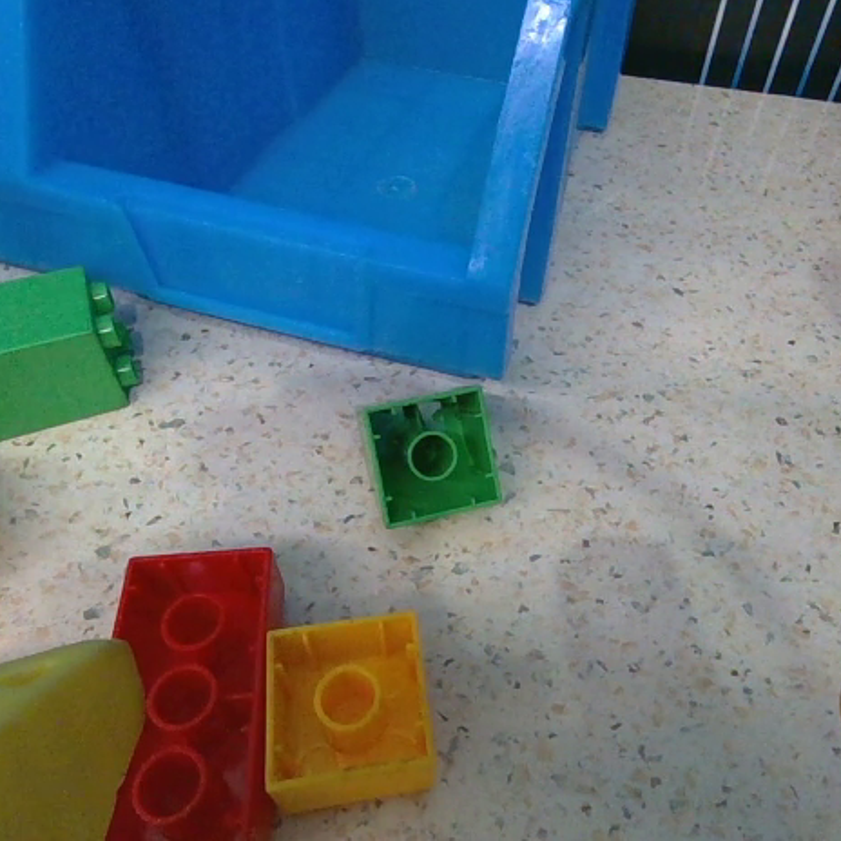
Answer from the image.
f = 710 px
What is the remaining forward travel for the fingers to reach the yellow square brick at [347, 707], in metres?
approximately 0.037m

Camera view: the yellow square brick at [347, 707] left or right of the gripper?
left

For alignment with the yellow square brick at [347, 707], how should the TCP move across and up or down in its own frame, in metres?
0.029m to the left, 0.049m down

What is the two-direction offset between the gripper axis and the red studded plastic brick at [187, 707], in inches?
2.4in to the left, 1.7in down

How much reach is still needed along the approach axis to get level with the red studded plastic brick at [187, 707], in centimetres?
approximately 3.3cm

